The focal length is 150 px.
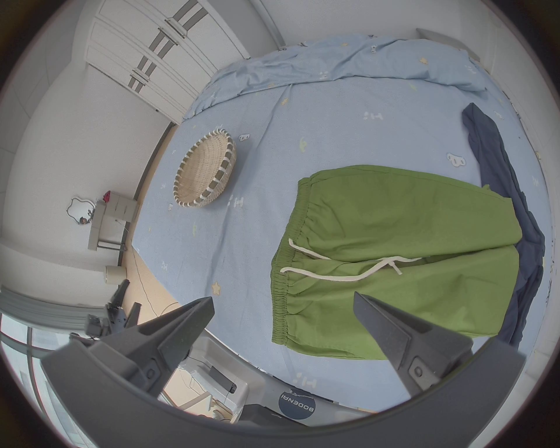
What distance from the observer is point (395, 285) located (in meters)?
0.19

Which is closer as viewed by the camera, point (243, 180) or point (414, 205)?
point (414, 205)

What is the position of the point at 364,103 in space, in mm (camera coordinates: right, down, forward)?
(237, -338, 315)

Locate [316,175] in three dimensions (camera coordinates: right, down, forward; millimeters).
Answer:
(78, -102, 305)

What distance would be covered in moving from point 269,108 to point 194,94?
1408 millimetres

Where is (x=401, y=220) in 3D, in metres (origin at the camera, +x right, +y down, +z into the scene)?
(0.215, -0.008, 0.222)

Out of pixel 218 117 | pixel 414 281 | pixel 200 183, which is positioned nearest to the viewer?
pixel 414 281

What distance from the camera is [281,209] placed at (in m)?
0.34

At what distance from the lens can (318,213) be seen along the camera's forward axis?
284mm

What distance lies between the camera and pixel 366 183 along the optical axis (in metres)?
0.26

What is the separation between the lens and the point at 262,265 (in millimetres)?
329

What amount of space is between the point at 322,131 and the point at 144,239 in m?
0.95

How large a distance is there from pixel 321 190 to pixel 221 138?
389 mm

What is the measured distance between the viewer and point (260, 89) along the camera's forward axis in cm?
52.4

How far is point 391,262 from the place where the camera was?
0.612 feet

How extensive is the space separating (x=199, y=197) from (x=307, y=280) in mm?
321

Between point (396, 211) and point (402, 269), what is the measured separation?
0.11 meters

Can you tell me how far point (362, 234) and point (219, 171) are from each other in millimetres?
342

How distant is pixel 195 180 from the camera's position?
50.9cm

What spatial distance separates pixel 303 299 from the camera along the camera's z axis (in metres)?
0.25

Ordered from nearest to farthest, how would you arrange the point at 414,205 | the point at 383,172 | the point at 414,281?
the point at 414,281
the point at 414,205
the point at 383,172

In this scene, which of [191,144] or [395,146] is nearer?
[395,146]
